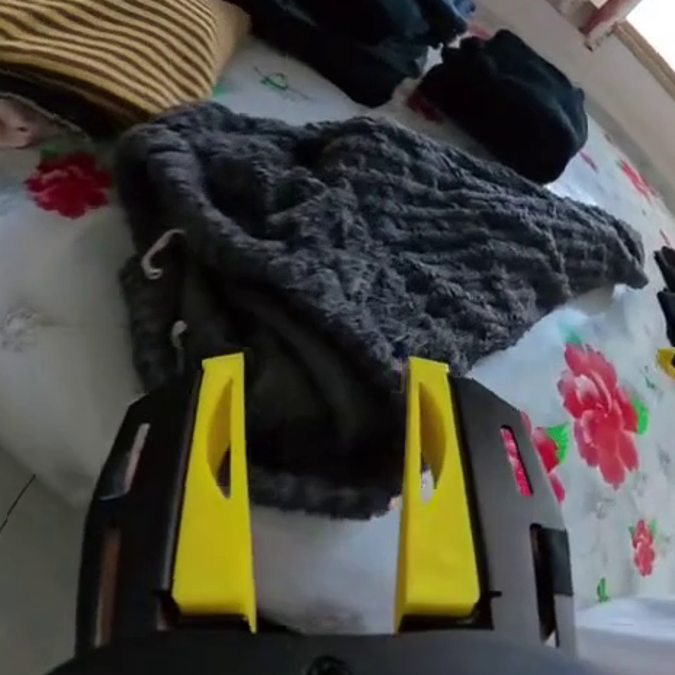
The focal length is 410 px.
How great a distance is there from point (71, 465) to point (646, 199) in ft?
7.09

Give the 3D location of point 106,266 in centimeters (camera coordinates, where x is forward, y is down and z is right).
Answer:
(33.1, -6.5, -20.6)

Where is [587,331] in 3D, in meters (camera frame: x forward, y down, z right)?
(0.653, -0.014, 0.446)

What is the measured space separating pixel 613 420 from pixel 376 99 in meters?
0.69

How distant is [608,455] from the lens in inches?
21.30

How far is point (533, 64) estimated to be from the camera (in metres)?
0.68

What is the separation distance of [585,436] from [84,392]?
62.8 centimetres

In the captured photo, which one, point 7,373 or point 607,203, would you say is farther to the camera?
point 607,203

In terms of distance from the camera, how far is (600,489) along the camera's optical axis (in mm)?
502

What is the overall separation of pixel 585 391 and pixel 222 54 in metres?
0.72

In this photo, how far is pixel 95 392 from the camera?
0.932 ft

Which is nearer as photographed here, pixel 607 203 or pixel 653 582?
pixel 653 582

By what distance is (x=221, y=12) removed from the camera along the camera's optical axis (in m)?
0.46

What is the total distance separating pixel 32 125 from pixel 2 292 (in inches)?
7.78

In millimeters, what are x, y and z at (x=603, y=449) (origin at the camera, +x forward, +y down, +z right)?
(541, 169, 413)

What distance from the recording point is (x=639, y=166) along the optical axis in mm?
1838

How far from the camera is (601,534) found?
0.47 m

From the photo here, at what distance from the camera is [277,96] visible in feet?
1.85

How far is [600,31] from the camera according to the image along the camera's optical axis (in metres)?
1.46

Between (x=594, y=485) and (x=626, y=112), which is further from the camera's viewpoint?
(x=626, y=112)

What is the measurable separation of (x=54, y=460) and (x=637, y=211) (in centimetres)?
182.9

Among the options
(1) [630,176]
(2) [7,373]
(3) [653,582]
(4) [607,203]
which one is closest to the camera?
(2) [7,373]

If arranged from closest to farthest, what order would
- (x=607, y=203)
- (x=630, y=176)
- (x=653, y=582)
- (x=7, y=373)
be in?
1. (x=7, y=373)
2. (x=653, y=582)
3. (x=607, y=203)
4. (x=630, y=176)
